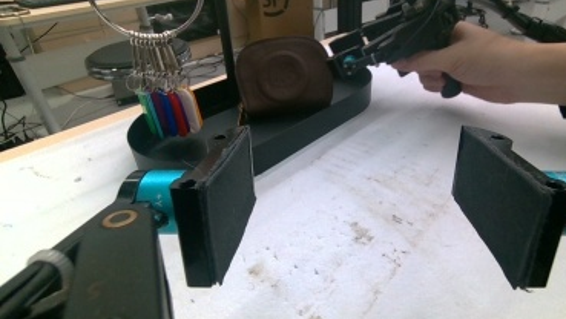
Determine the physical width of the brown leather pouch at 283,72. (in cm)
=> About 9.6 cm.
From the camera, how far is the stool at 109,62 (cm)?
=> About 99.9 cm.
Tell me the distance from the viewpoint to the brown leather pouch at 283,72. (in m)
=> About 0.344 m.
